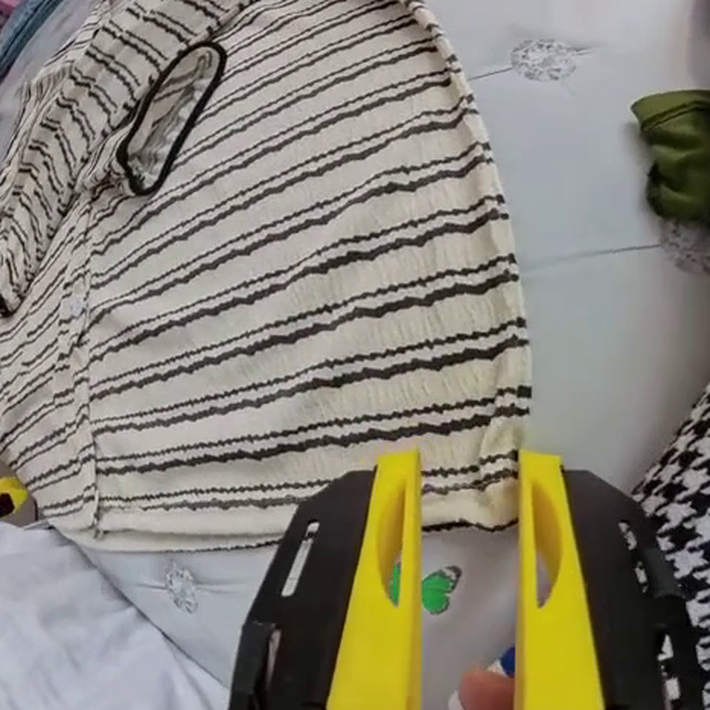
Can you estimate how far the point at 402,185 is from the point at 457,84, in metres? Answer in JSON.
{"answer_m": 0.078}
Need to know the nearer one: the point at 49,459 or the point at 402,185. Answer in JSON.
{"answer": "point at 402,185"}
Let me check the distance from the point at 49,459 to the point at 453,406. Give it in metres. Answer in JSON.
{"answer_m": 0.435}
For this image, is the point at 457,84 less than 0.4 meters away from the camera? Answer in JSON.
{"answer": true}
How far off is the point at 174,398 from whoever took this picture, in metres? Answer in JSON.
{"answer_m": 0.316}
Guess how far the point at 101,226 is from the lens. Give it in metres. Answer in JSON.
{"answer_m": 0.397}
Depth of the point at 354,275 from the viewer, in metres? Answer in JSON.
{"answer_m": 0.259}
In this picture, how far from the camera is the point at 453,406, in metres? Answer in JSON.
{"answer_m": 0.225}
